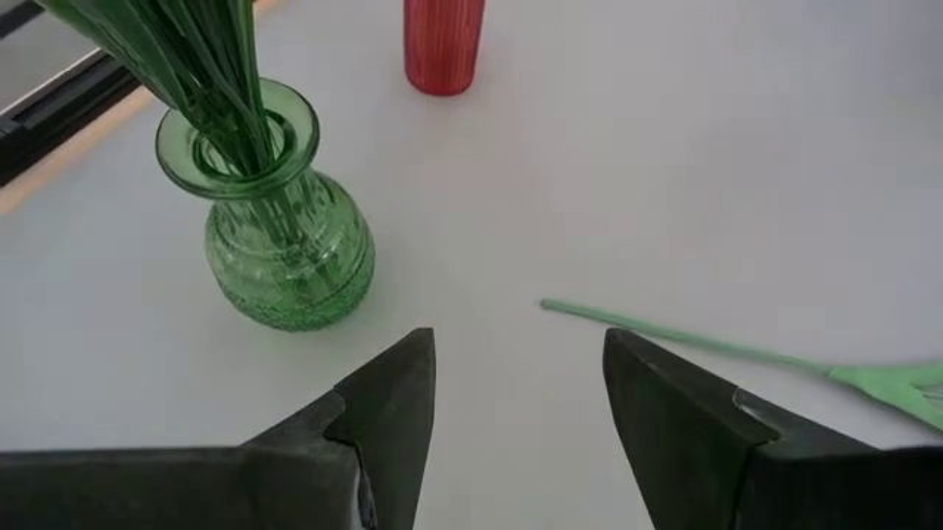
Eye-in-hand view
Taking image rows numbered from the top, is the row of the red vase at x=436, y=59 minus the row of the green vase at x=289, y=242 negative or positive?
negative
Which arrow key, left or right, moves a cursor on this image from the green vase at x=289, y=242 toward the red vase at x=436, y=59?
right
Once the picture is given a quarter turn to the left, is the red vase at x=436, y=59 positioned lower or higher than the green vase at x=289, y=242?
higher
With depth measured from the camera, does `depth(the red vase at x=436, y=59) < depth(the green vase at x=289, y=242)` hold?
no
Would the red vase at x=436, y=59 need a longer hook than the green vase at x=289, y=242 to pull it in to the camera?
yes
